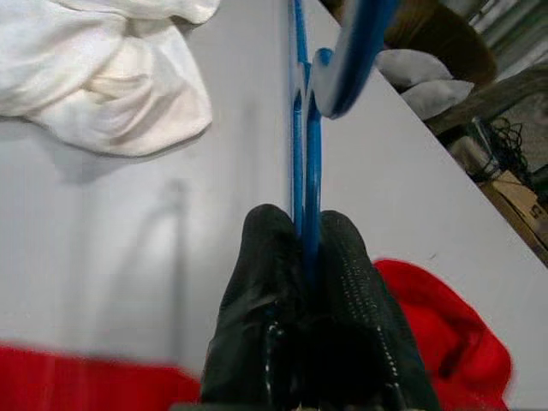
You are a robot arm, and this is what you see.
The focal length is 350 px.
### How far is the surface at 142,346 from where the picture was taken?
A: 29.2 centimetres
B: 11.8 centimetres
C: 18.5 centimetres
C

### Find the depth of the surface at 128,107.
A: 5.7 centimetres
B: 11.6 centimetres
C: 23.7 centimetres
C

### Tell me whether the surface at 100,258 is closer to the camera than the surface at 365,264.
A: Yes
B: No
B

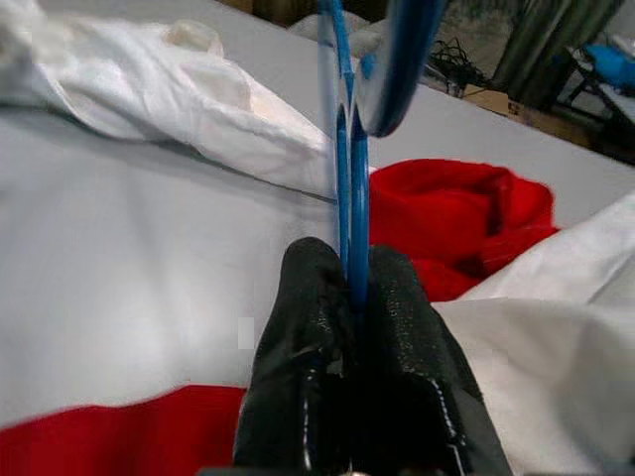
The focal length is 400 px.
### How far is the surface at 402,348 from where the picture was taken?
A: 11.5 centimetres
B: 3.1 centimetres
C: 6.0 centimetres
C

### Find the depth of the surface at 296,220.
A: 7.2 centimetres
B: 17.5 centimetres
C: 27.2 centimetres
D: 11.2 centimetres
C

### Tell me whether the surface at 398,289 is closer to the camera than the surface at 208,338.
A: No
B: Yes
B

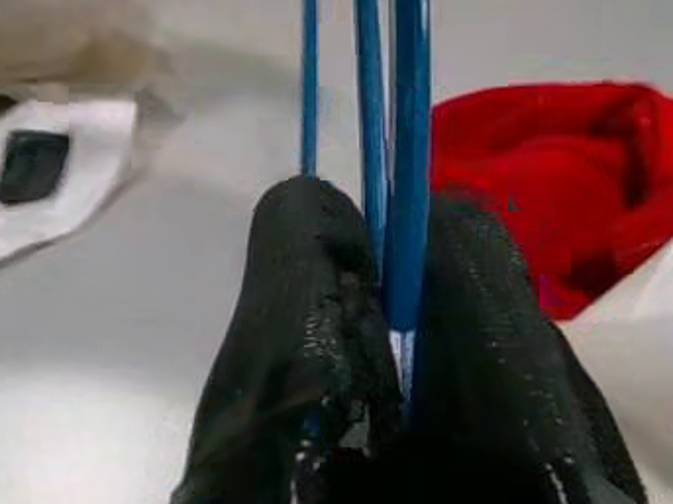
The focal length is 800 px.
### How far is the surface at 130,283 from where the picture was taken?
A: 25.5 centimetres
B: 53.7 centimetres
A

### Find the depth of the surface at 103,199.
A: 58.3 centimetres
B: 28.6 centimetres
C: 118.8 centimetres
B

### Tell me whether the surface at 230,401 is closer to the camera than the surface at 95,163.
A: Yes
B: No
A

